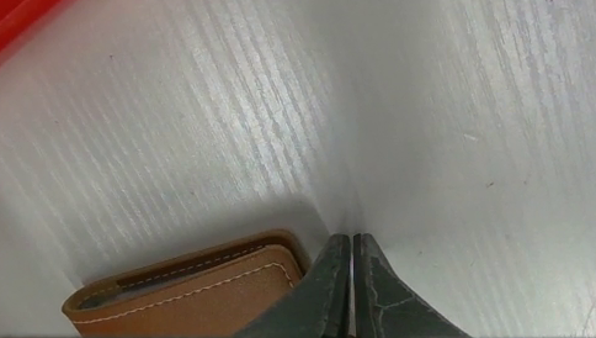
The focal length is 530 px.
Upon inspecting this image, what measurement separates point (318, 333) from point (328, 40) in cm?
7.4

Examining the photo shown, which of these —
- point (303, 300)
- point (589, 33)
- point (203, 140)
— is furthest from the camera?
point (203, 140)

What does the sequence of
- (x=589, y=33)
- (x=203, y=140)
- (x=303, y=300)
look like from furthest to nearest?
1. (x=203, y=140)
2. (x=589, y=33)
3. (x=303, y=300)

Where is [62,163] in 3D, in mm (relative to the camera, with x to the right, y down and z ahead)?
(-65, -1, 156)

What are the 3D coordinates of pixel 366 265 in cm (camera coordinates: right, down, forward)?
(1.5, 2.1, 11.4)

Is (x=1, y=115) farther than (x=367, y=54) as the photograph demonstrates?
Yes

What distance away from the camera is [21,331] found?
0.19 meters

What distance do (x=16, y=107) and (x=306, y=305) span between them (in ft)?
0.34

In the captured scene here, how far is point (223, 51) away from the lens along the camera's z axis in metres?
0.13

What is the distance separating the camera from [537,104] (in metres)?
0.13

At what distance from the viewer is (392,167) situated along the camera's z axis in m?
0.14

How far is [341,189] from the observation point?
145 mm

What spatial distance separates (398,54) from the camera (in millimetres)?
127

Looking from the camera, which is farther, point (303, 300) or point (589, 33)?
point (589, 33)

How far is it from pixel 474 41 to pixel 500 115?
20 millimetres

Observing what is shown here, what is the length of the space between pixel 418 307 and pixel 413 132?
0.187 feet

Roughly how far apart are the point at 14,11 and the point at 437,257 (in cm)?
11.6

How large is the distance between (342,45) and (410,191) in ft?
0.14

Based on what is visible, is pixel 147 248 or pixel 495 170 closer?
pixel 495 170

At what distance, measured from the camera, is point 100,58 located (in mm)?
141

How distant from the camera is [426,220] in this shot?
145mm

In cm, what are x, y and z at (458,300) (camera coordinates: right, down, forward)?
(4.9, 3.9, 15.5)

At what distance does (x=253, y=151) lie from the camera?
0.473 ft
